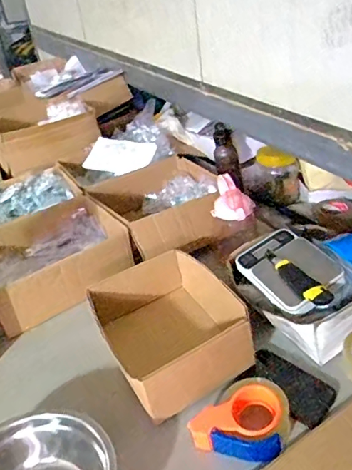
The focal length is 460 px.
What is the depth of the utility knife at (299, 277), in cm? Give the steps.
Edge pixels: (266, 256), (331, 302)
Physical size parallel to the image plane ≈ 15.5 cm
Apparent size = √((331 - 266)² + (302 - 256)²) = 80 px
Depth = focal length × physical size / apparent size = 460 × 15.5 / 80 = 89.1 cm
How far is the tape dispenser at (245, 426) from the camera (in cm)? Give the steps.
Edge pixels: (187, 423), (290, 423)
Physical size parallel to the image plane ≈ 15.9 cm
Apparent size = 290 - 187 = 103 px
Depth = focal length × physical size / apparent size = 460 × 15.9 / 103 = 71.0 cm
